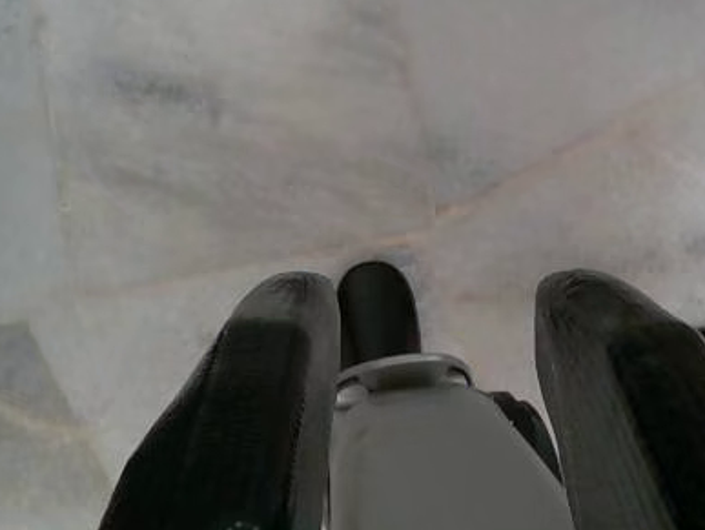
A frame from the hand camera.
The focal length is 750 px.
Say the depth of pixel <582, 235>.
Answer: I'd say 647 millimeters.
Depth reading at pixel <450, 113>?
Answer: Its depth is about 646 millimeters.
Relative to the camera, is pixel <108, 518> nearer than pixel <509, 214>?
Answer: yes
